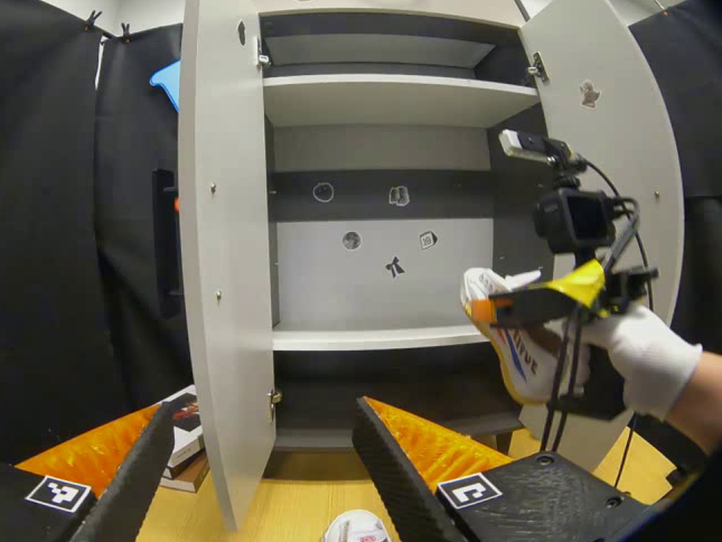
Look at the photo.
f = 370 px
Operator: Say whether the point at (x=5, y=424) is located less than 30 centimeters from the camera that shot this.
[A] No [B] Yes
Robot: A
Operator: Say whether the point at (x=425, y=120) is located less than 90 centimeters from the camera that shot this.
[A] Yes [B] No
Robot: A
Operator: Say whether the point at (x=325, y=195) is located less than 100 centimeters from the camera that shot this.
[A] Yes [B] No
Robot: A
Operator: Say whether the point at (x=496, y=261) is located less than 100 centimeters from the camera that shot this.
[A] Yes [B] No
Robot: A
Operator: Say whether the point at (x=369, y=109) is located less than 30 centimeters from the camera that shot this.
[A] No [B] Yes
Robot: A
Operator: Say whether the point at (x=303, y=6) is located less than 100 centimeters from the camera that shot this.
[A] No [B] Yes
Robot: B
